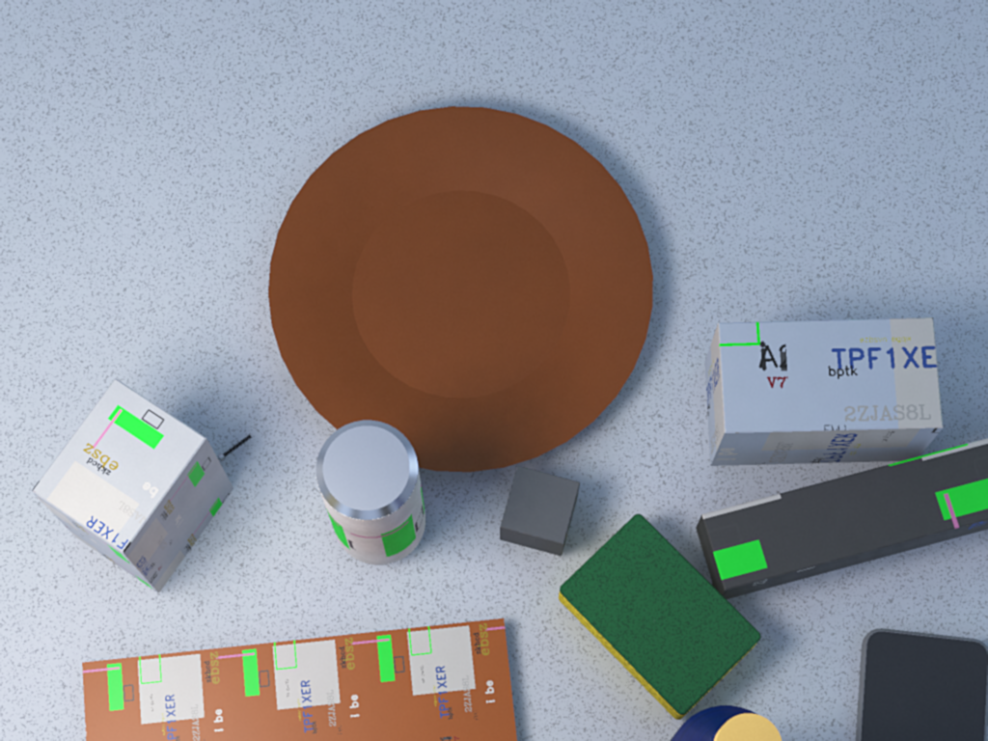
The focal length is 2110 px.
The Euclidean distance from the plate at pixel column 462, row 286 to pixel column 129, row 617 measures 0.27 m.
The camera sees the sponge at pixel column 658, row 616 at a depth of 1.17 m.
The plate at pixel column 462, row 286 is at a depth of 1.25 m.
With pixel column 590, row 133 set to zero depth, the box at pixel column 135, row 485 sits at -0.18 m.
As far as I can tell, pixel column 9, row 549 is 1.21 m from the camera.
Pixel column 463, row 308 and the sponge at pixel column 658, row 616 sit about 0.22 m from each other.
